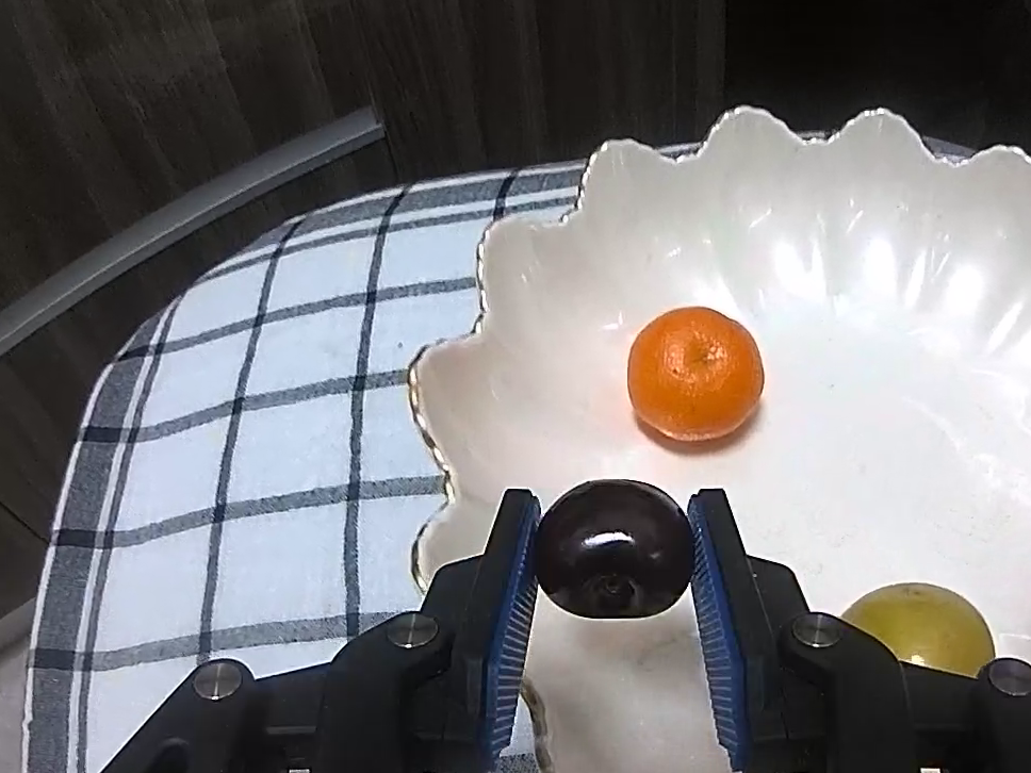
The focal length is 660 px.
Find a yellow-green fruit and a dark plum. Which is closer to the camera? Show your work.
Yellow-green fruit: pixel (925, 624), depth ~ 13.6 cm
Dark plum: pixel (617, 542), depth ~ 10.7 cm
Depths: 10.7 < 13.6
Answer: dark plum
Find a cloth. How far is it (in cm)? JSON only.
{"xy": [249, 490], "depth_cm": 22.8}
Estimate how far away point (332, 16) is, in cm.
47.7
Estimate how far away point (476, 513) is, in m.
0.167
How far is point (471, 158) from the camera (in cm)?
66.0
